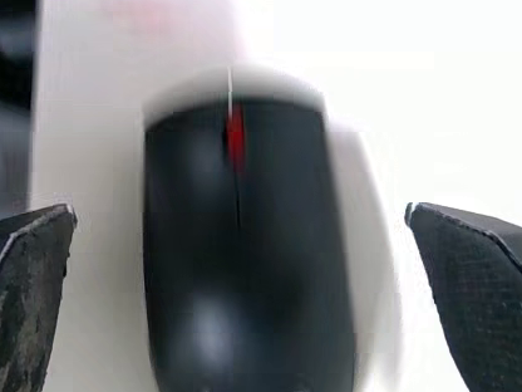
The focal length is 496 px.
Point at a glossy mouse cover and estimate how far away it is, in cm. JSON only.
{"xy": [252, 367], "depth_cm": 12.2}
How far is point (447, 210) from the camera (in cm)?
9.2
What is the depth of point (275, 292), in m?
0.128
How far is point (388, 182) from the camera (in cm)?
15.5
